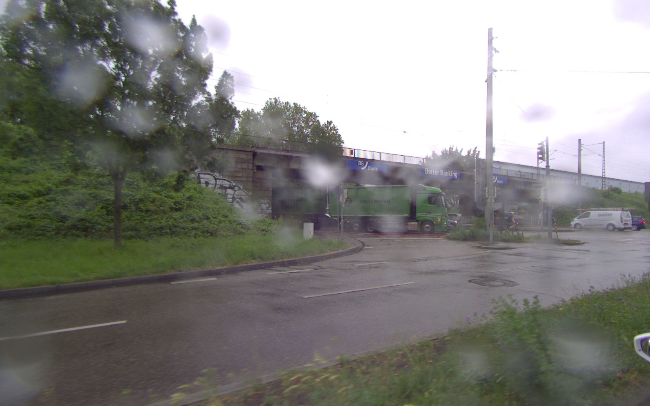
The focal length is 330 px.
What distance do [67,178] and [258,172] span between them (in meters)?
13.4

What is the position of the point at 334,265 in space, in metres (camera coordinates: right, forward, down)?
(0.22, 10.61, 1.85)

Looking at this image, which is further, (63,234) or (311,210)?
(311,210)

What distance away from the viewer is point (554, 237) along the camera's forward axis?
63.2 ft

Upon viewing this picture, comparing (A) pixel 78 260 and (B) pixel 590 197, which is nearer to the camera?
(A) pixel 78 260

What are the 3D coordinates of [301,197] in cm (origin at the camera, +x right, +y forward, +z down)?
(-239, 3070, -67)

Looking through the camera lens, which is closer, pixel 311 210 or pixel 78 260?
pixel 78 260

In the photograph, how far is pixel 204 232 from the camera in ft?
49.8

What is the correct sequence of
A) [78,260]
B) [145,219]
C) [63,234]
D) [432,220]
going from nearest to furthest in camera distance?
[78,260]
[63,234]
[145,219]
[432,220]

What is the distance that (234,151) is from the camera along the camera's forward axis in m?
26.2

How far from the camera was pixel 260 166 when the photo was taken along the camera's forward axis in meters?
32.0

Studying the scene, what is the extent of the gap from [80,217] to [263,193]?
15.1 m

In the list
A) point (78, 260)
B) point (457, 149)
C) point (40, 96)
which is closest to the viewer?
point (40, 96)

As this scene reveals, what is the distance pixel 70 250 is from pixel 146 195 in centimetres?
692

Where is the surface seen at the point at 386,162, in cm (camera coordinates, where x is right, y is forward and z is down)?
(599, 3413, -427)

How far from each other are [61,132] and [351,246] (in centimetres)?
1153

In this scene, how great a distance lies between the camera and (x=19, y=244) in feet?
34.2

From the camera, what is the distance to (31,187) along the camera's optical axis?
48.0 feet

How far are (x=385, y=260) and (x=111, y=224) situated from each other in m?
11.2

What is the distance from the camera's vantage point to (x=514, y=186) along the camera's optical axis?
170ft

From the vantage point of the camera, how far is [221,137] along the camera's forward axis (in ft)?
44.8

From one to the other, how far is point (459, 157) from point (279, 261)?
63.2 m

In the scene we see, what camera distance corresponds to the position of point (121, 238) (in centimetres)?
1246
